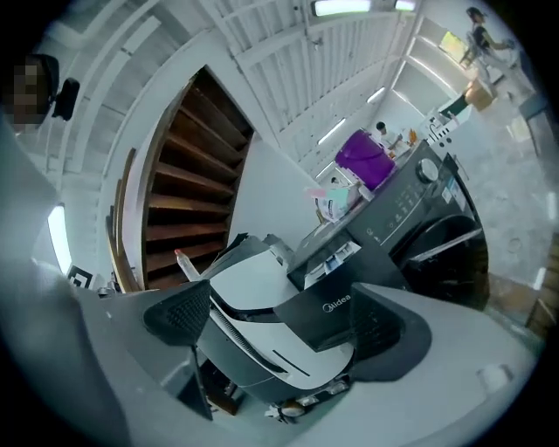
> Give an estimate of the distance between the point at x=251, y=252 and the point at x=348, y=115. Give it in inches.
198.4 in
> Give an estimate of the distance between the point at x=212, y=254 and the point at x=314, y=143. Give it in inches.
156.9 in
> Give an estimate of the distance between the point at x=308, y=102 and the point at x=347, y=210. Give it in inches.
111.6 in
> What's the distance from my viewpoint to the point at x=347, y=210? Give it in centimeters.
40.1 cm
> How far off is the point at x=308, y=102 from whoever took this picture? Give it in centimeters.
207.0 cm
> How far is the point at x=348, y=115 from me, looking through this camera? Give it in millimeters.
3339 mm
